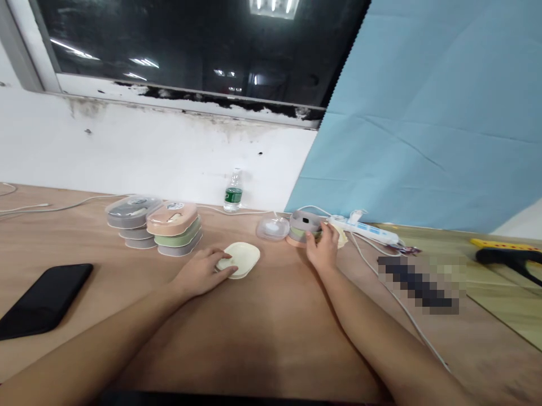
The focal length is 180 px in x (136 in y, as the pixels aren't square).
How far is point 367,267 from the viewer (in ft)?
1.79

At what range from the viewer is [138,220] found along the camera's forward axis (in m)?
0.37

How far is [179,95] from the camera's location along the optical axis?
1.671 feet

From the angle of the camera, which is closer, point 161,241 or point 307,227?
point 161,241

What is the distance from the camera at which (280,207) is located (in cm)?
76.4

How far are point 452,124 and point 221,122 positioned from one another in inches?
27.36

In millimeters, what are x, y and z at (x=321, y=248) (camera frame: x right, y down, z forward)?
(122, 150, 468)

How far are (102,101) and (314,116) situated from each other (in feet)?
2.15

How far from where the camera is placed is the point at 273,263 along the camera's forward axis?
0.47m

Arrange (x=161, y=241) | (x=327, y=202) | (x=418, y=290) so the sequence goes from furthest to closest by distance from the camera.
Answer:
(x=327, y=202), (x=418, y=290), (x=161, y=241)

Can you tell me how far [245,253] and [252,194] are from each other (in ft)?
1.09

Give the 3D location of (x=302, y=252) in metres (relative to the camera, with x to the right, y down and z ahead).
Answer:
(0.088, 0.192, 0.542)

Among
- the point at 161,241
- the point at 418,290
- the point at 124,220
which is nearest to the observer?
the point at 124,220

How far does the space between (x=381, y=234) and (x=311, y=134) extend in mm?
535

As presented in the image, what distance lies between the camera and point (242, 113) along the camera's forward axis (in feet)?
1.86

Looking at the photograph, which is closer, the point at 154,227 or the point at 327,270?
the point at 154,227

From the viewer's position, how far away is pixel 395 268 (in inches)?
21.90

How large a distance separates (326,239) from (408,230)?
58.6cm

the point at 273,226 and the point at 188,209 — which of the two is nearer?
the point at 188,209

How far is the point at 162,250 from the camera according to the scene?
429 millimetres

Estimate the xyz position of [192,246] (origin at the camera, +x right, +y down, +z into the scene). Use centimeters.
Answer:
(-21.3, 15.7, 45.7)

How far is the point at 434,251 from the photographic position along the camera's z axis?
0.70 meters

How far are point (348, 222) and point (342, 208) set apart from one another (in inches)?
3.68
